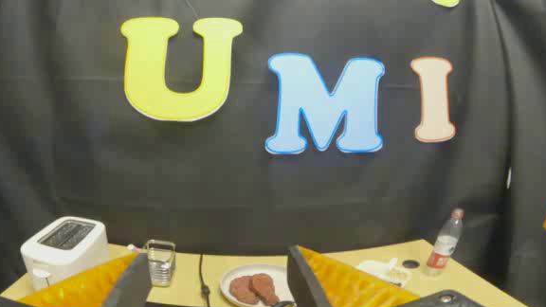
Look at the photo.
Q1. Quick one: depth of point column 378, row 270?
A1. about 32.0 inches

Q2. How far are point column 378, row 270 and point column 318, row 181 from each other?
A2. about 14.7 inches

Q3. Quick check: how far is point column 382, row 179 from point column 280, row 153?
A3. about 14.0 inches

Q4. What is the depth value of point column 280, row 153?
A4. about 33.0 inches

Q5. what is distance of point column 365, row 23 to the camera
A5. about 32.5 inches

Q6. From where this photo was taken, how far away is point column 382, row 179?
A6. about 36.2 inches

